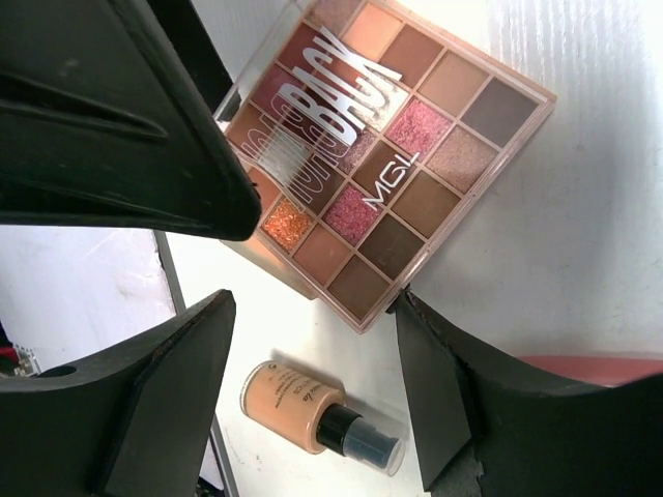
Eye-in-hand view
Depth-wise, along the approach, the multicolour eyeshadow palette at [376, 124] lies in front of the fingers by 4.9 cm.
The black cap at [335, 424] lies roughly 9.6 cm from the fingertips.
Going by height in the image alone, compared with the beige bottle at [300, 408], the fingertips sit higher.
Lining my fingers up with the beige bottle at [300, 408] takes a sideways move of 1.0 cm left.
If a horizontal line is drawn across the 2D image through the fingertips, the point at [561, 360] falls below it.
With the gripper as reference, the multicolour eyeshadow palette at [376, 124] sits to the right.
